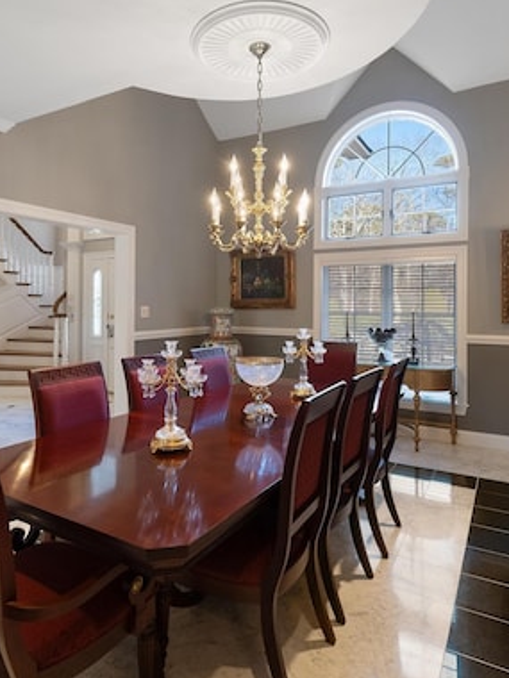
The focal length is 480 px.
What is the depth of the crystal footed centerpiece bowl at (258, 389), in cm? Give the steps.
Endpoints: (259, 356), (259, 423)
Real span ≈ 33.5 cm
Span in pixels = 423 - 356 = 67 px
Depth = focal length * real span / span in pixels = 480 * 33.5 / 67 = 240.0 cm
